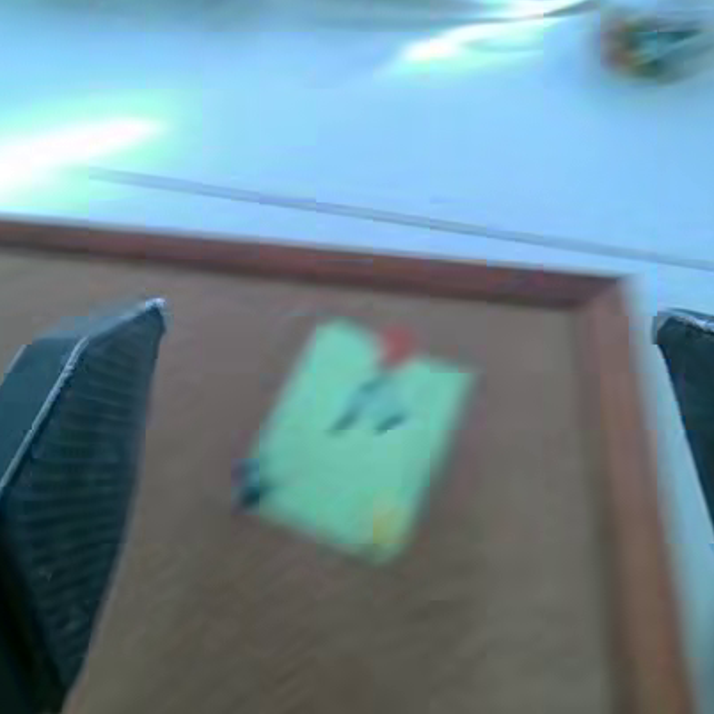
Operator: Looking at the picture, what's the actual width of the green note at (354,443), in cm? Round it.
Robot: 5
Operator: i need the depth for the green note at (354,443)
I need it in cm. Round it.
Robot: 22
